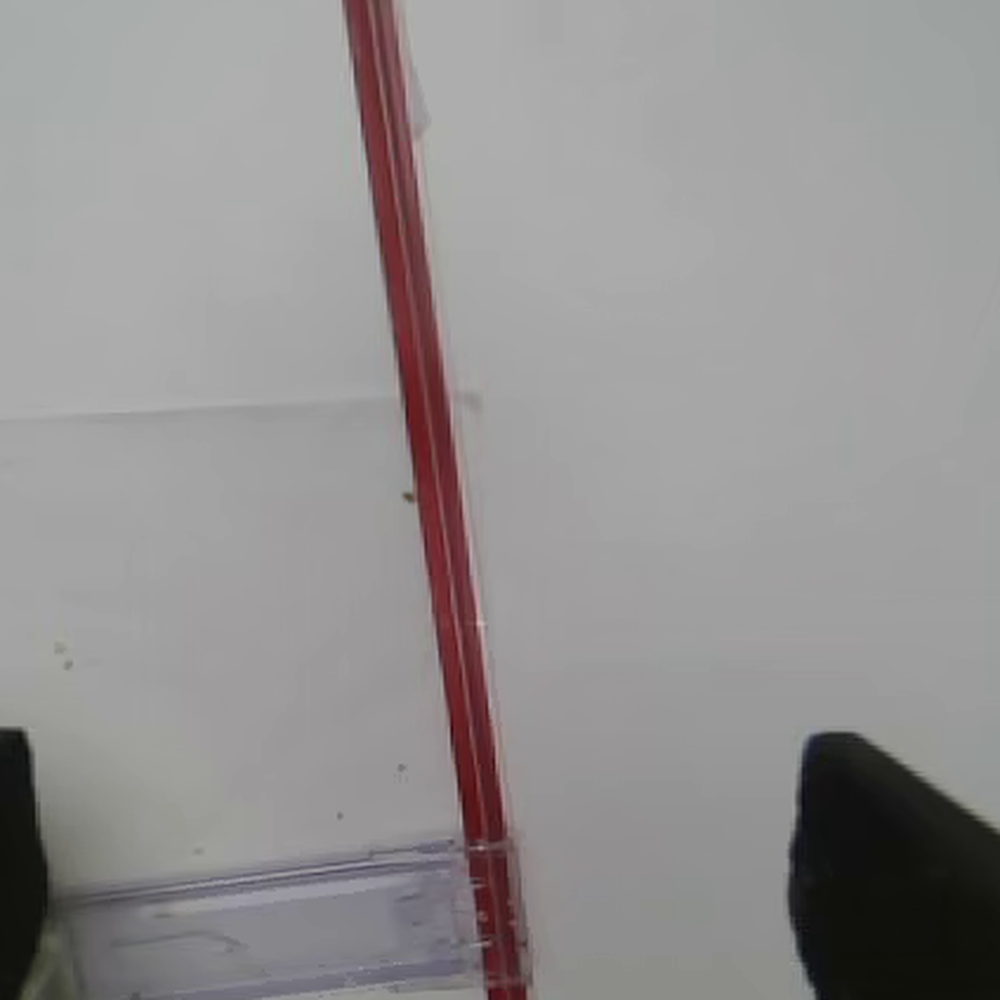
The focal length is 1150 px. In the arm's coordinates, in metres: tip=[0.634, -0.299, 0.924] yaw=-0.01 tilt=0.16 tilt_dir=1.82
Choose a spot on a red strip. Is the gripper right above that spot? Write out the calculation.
Red strip: at (425, 444)
Spot straight below the gripper: (440, 498)
Error right in the image ≈ -0.004 m
Error up in the image ≈ 0.012 m
Image right, in the arm's axes = (cos(yaw), sin(yaw)) = (cos(-0.01), sin(-0.01)) = (1.000, -0.010)
Image up, in the arm's axes = (-sin(yaw), cos(yaw)) = (0.010, 1.000)
Move = error right * image right + error up * image up = -0.004 * (1.000, -0.010) + 0.012 * (0.010, 1.000) = (-0.004, 0.012) m
Goal = tip + move = (0.634, -0.299) + (-0.004, 0.012) = (0.630, -0.287) m
Distance to move = sqrt((-0.004)^2 + 0.012^2) = 0.013 m
Lined up (within 0.02 m)? 0.013 < 0.02, so yes
